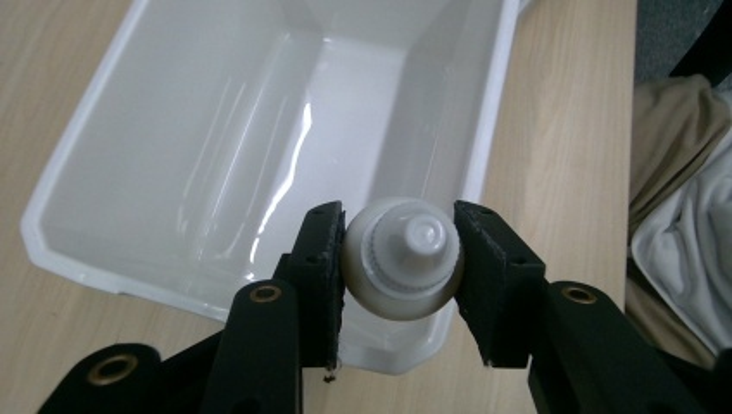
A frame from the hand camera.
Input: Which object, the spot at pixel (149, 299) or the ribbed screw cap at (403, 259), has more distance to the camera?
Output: The spot at pixel (149, 299), I'd say.
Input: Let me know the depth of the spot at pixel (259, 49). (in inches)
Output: Looks like 12.3 in.
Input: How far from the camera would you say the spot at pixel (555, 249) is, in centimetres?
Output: It's 27.6 cm away.
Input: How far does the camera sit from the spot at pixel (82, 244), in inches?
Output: It's about 7.5 in away.
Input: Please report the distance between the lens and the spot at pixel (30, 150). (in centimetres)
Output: Approximately 32.5 cm.
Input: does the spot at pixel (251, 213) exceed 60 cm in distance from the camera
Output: no
